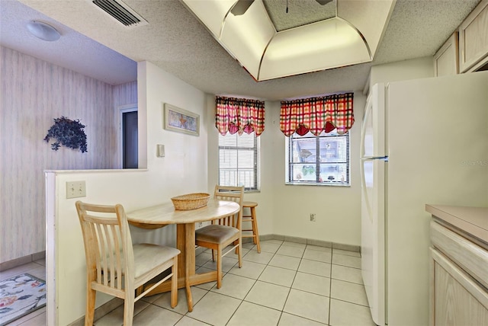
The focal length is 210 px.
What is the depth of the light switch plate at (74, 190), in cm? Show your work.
Edge pixels: (65, 189), (86, 189)
Physical size: about 15.1 cm
Size in pixels = 86 - 65 = 21 px
Distance from the camera = focal length * physical size / size in pixels = 210 * 15.1 / 21 = 151.0 cm
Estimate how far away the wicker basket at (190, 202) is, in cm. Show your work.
Edge pixels: (172, 203), (210, 197)
Physical size: about 36.2 cm
Size in pixels = sqrt((210 - 172)^2 + (203 - 197)^2) = 38 px
Distance from the camera = focal length * physical size / size in pixels = 210 * 36.2 / 38 = 200.1 cm
